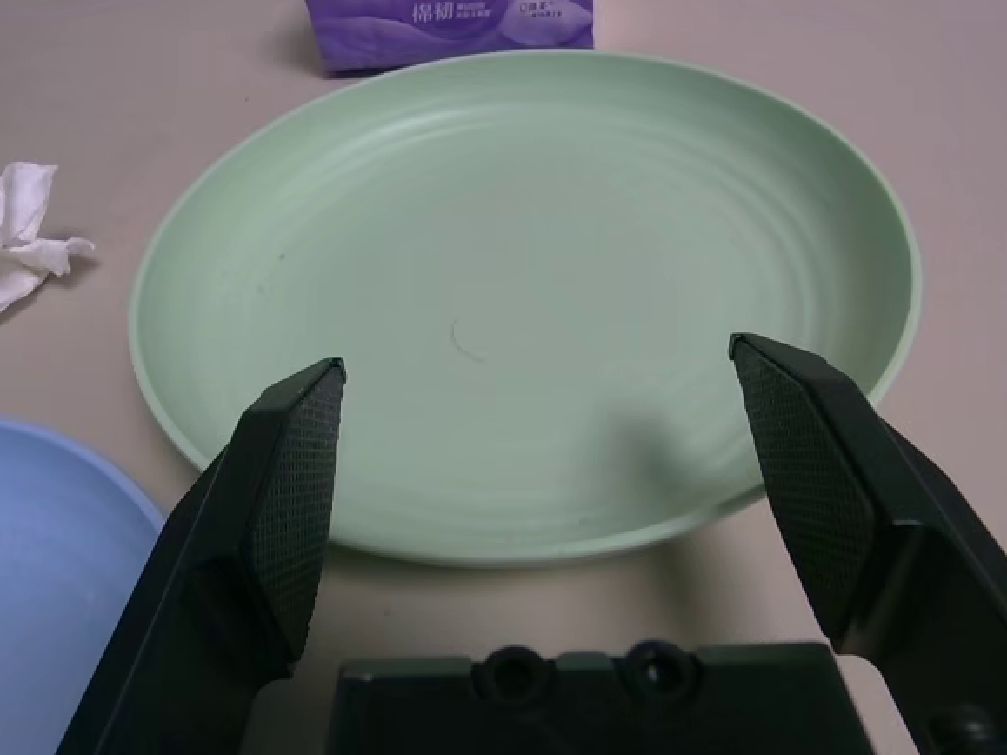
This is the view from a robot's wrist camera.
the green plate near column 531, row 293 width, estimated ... 0.190 m.
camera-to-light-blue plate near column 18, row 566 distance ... 0.147 m.
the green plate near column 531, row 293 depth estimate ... 0.204 m.
